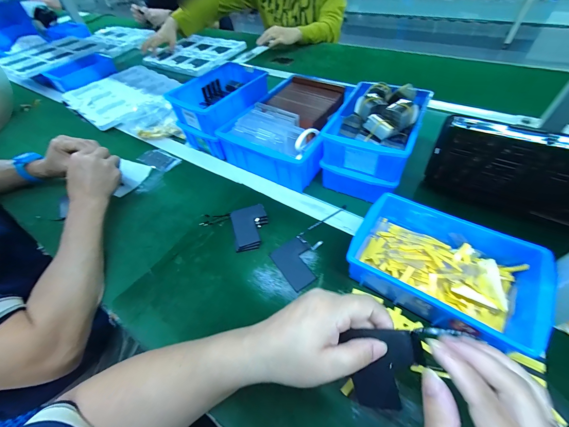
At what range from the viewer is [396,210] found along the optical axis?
0.389 metres

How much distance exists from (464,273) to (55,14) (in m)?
2.328

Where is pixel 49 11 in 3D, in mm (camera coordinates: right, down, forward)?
(-1351, -1162, 1409)

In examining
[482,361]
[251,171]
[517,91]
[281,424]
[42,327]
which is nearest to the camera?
[482,361]

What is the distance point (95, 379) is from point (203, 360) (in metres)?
0.139

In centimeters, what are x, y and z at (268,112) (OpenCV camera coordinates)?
(-3.3, -21.2, 51.6)

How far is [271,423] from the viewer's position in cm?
26.2

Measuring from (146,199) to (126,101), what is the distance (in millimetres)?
465

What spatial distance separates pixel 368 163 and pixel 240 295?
10.86 inches

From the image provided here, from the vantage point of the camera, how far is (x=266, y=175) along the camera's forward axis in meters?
0.492

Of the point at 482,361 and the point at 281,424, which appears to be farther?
the point at 281,424

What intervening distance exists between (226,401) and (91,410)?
0.127 m

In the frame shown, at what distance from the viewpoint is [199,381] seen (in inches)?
7.99

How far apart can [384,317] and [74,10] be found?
2221mm

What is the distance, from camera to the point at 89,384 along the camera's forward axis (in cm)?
24.9

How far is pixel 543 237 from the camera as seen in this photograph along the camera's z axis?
410 millimetres

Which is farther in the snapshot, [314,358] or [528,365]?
[528,365]

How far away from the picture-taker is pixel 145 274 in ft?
1.265

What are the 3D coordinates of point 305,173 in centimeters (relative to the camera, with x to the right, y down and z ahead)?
(3.9, -7.4, 45.1)

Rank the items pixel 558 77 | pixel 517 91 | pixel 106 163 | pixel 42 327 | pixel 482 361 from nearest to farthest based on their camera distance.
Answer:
pixel 482 361, pixel 42 327, pixel 106 163, pixel 558 77, pixel 517 91

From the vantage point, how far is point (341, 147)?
38.6cm

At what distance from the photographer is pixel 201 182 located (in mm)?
510

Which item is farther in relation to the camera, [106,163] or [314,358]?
[106,163]
